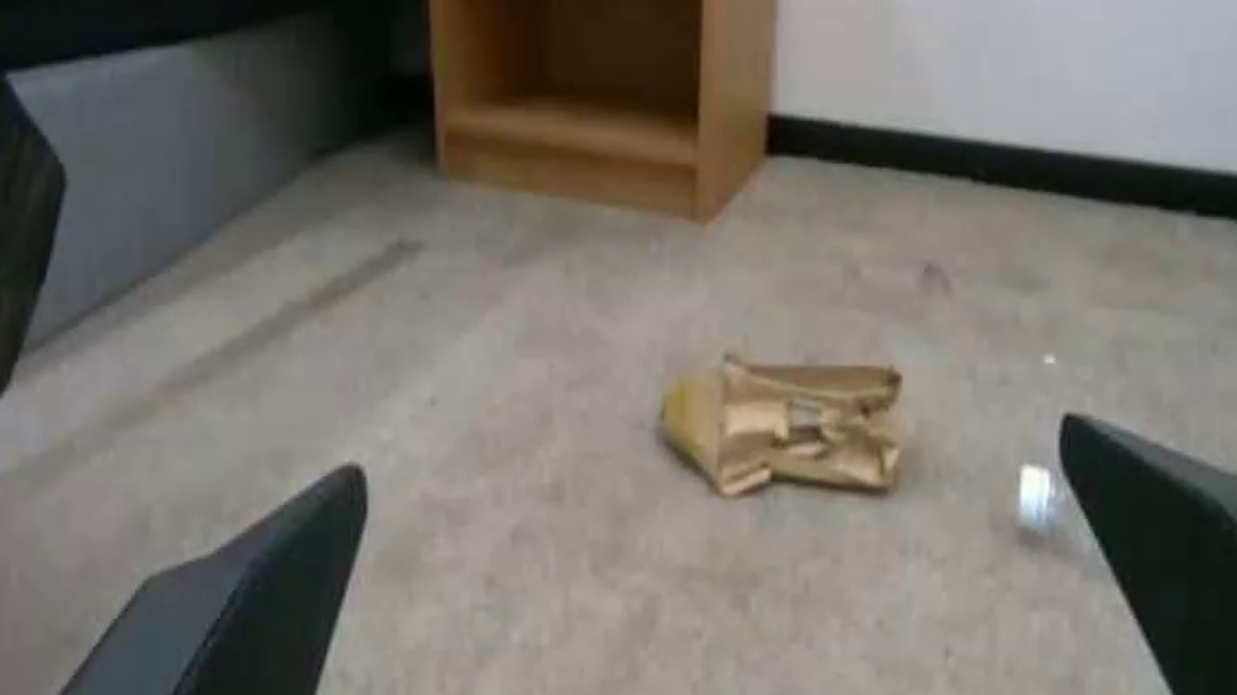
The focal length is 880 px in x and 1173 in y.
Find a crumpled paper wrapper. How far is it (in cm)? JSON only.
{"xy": [784, 427], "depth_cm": 64.1}
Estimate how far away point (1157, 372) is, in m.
0.81
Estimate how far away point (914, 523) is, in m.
0.61
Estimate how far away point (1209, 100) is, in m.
1.14
